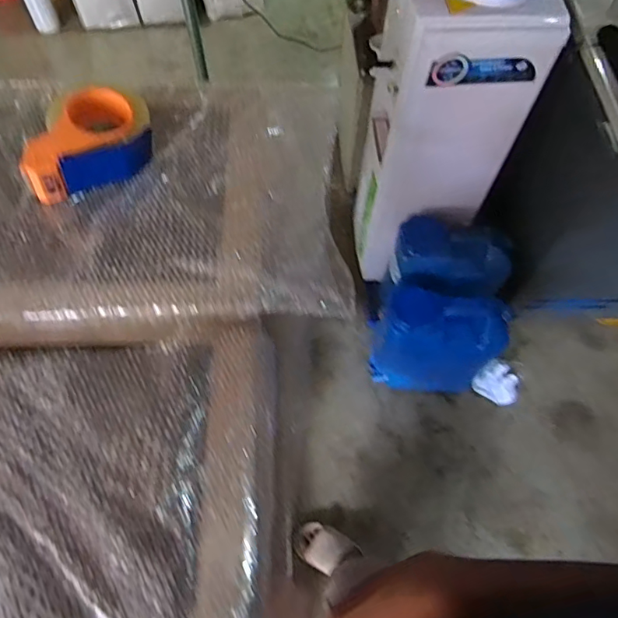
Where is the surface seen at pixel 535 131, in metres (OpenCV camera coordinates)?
(0.596, -0.465, 1.309)

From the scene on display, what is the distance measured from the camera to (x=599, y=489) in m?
1.51

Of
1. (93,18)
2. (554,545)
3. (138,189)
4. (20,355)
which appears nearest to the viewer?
(20,355)

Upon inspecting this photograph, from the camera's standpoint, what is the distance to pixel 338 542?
1319 millimetres

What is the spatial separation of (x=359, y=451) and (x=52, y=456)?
1.14 m

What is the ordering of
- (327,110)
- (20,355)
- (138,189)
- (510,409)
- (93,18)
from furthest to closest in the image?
(93,18) > (510,409) > (327,110) > (138,189) > (20,355)

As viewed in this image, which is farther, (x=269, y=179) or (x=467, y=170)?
(x=467, y=170)

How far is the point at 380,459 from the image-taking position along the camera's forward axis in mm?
1494

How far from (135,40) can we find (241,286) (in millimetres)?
2304

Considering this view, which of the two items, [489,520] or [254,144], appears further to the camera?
[489,520]

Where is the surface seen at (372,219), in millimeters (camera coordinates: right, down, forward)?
(191, -269, 1505)

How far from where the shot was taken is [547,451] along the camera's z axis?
1537mm

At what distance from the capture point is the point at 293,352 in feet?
5.14

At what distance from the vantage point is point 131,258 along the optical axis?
577mm

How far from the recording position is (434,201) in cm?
136.1

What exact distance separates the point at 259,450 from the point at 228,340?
12.0 centimetres

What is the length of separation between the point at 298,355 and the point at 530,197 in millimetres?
847

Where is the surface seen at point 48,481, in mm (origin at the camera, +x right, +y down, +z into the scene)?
(-241, 159, 461)

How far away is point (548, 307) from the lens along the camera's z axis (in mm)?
1665

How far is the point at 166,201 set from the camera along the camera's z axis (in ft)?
2.01

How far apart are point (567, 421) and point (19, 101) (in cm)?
163.9

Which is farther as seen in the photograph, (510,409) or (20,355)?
(510,409)

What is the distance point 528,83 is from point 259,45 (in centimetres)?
176.1
